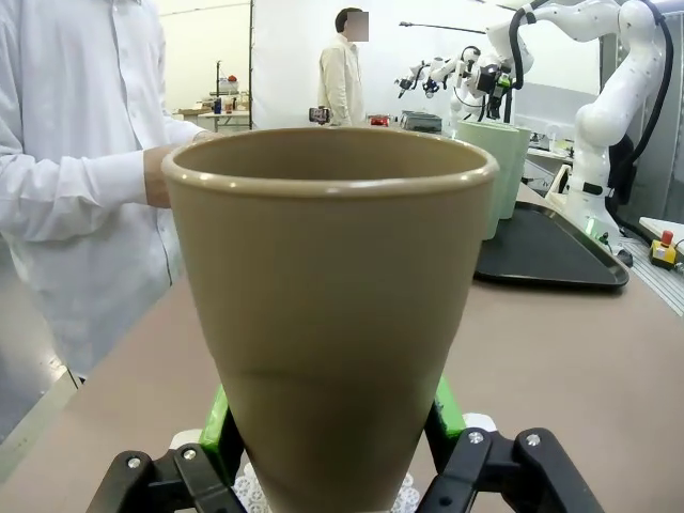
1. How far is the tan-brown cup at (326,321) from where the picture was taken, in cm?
6.9
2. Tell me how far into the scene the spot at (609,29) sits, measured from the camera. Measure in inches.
27.8
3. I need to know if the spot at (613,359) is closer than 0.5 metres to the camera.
yes
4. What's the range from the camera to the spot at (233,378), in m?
0.087
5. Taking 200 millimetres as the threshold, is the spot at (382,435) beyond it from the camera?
no
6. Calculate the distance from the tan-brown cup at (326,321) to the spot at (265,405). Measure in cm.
3.2
